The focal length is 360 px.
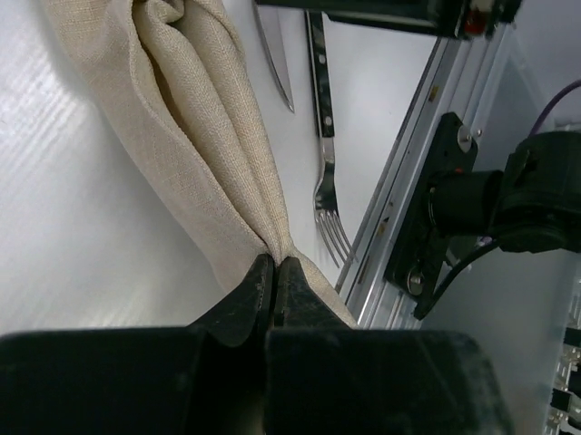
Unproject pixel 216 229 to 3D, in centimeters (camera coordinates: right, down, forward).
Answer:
(-3.3, 0.3, 15.2)

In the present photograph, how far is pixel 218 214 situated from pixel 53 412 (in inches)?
4.65

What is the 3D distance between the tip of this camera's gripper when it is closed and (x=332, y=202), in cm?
14.4

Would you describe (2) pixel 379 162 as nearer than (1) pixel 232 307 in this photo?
No

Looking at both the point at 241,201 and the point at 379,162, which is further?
the point at 379,162

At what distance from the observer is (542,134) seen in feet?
0.886

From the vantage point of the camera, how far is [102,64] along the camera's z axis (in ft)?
0.512

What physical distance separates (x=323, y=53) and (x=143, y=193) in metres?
0.168

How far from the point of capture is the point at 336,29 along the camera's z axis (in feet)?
0.935

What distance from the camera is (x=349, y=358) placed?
3.2cm

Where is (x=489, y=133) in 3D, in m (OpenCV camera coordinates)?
(0.245, -0.111, 0.438)

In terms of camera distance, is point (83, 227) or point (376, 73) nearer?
point (83, 227)

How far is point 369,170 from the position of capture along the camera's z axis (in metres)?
0.313

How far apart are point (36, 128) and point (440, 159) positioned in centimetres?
33.9

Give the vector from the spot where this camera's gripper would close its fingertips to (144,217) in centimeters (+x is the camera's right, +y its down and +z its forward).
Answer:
(-7.9, -1.9, 5.4)

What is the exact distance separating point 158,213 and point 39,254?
0.061 meters

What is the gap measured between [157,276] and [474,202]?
263 mm

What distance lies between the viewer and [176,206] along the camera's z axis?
161mm

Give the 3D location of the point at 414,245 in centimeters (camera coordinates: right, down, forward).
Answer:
(11.6, 2.2, 33.9)

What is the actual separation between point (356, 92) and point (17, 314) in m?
0.276

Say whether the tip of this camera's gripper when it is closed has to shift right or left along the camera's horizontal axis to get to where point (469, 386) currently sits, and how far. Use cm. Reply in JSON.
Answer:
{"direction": "right", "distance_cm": 2.1}

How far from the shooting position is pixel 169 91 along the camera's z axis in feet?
0.484

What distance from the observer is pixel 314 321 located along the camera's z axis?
0.258ft

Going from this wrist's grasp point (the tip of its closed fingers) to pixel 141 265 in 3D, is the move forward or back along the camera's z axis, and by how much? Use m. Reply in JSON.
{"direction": "forward", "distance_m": 0.053}

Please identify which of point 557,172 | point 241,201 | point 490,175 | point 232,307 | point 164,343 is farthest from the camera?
point 490,175

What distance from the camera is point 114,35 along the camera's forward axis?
14.6cm

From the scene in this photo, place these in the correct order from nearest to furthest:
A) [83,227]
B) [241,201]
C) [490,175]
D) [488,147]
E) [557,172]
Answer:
[241,201]
[83,227]
[557,172]
[490,175]
[488,147]
